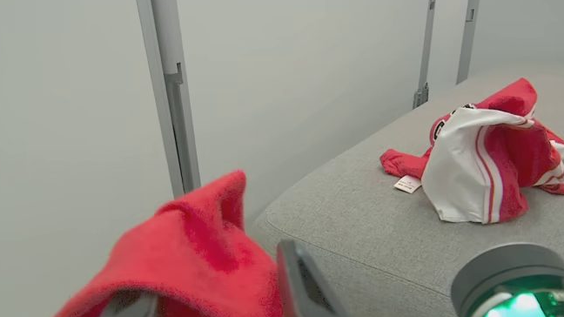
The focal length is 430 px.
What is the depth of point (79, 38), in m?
0.56
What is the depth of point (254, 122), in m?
0.88
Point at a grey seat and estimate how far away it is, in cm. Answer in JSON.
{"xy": [390, 253], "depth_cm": 45.5}
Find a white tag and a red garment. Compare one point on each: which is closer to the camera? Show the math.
White tag: pixel (409, 184), depth ≈ 53.4 cm
Red garment: pixel (494, 153), depth ≈ 43.3 cm
Depths: 43.3 < 53.4
Answer: red garment
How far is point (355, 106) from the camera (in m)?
1.19
